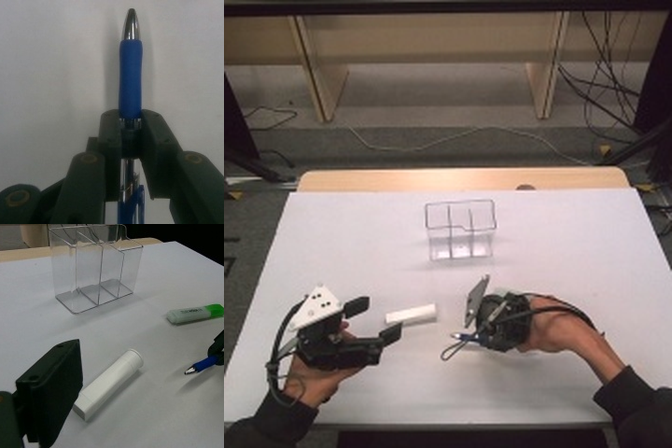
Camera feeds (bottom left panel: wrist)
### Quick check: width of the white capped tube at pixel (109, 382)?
23 mm

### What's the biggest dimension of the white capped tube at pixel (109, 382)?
90 mm

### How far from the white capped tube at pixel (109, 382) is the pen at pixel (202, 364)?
111 mm

